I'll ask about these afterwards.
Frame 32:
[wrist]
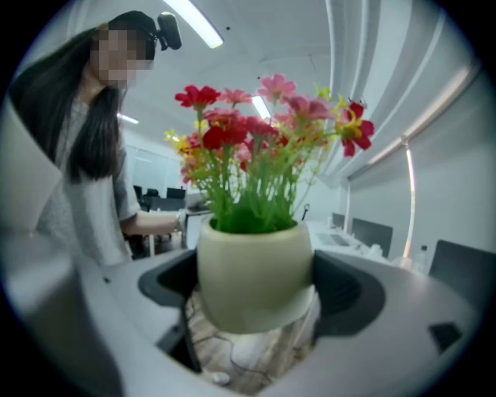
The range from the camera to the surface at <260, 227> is 0.09 metres.
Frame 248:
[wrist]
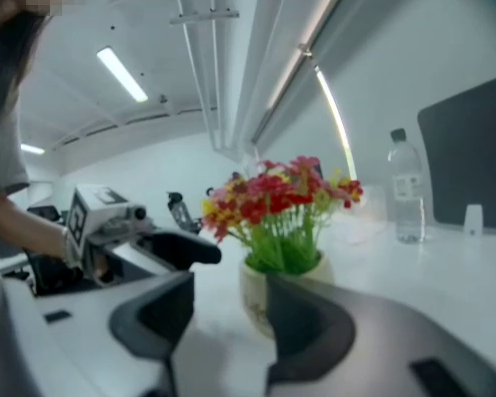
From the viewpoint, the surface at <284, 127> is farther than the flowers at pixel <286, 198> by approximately 1.28 metres.
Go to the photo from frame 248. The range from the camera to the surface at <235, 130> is 2.37 metres.
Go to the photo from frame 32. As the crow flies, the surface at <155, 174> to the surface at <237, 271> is 4.97 metres.
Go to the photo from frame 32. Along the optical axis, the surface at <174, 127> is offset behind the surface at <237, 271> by 3.18 metres.
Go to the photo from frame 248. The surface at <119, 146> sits 2.91 metres from the camera.
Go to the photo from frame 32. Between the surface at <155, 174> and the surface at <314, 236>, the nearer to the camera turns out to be the surface at <314, 236>.
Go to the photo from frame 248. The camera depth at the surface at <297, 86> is 1.00 metres.
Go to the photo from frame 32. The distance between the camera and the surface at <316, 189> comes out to 3.12 metres.
